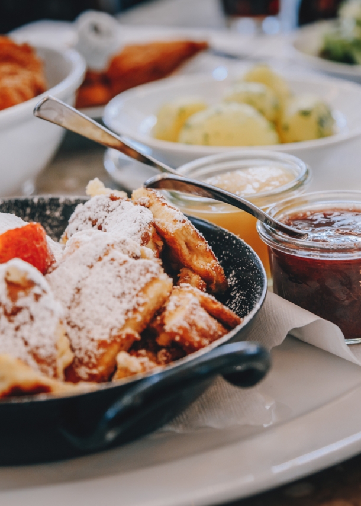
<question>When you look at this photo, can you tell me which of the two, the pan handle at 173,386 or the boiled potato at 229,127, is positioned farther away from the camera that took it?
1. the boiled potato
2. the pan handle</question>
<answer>1. the boiled potato</answer>
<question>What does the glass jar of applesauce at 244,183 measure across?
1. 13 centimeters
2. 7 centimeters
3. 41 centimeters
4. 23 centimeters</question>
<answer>2. 7 centimeters</answer>
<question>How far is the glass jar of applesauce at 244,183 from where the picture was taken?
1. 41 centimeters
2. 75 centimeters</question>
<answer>1. 41 centimeters</answer>
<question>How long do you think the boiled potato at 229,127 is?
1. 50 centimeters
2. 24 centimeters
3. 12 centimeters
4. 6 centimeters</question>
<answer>4. 6 centimeters</answer>
